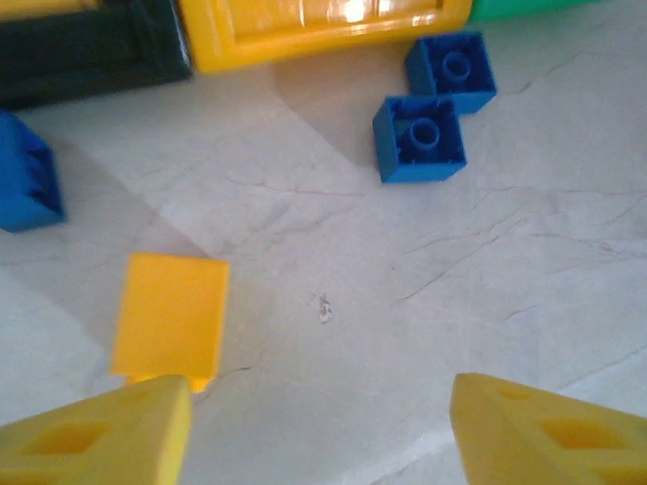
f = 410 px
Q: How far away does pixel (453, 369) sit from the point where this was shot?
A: 17.4 cm
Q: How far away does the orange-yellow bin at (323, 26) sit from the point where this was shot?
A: 15.6 cm
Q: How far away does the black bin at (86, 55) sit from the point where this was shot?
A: 13.3 cm
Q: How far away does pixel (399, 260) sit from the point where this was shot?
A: 18.0 cm
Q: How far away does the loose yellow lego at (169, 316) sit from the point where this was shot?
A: 13.4 cm
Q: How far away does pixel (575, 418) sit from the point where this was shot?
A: 7.0 cm
